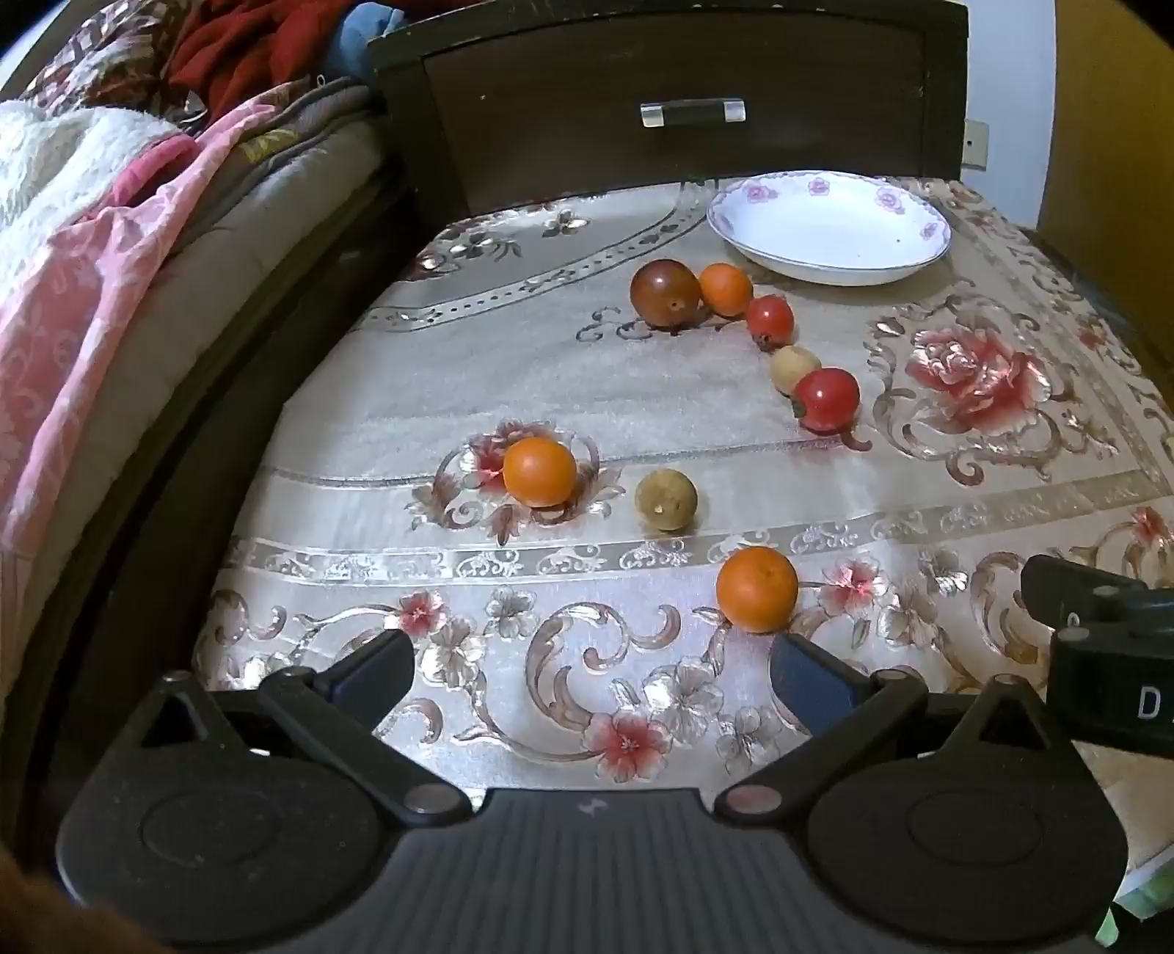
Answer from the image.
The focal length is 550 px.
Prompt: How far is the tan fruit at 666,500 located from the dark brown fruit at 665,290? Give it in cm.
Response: Approximately 14.8 centimeters.

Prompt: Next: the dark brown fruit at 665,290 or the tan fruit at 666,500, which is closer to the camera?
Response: The tan fruit.

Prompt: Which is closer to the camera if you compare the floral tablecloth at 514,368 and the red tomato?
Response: The red tomato.

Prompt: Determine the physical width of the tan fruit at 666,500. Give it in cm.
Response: Approximately 2.7 centimeters.

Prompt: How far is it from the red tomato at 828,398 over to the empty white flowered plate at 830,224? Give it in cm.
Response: Approximately 22.7 centimeters.

